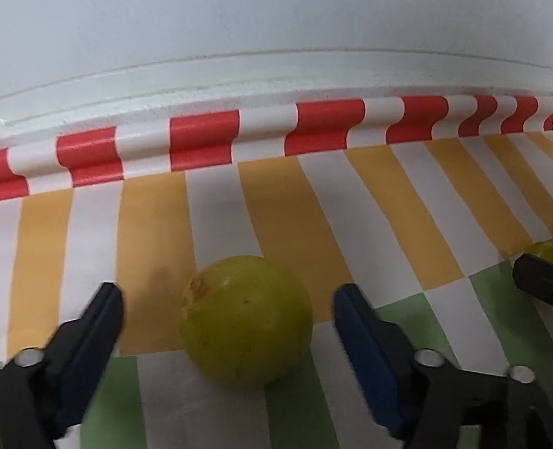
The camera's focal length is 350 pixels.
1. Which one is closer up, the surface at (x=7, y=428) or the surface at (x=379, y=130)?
the surface at (x=7, y=428)
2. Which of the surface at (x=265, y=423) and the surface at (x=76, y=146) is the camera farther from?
The surface at (x=76, y=146) is further away.
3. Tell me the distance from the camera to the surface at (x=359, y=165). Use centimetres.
I'd estimate 22.0 cm.
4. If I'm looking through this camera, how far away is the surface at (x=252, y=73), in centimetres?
The depth is 19.3 cm.
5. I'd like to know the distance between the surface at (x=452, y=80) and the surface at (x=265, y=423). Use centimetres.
The distance is about 25.4 cm.
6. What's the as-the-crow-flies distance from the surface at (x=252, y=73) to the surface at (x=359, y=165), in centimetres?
Roughly 8.9 cm in a straight line.
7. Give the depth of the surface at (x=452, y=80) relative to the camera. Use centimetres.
It's 22.9 cm away.
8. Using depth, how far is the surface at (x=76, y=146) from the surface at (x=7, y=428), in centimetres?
That's roughly 15.5 cm.
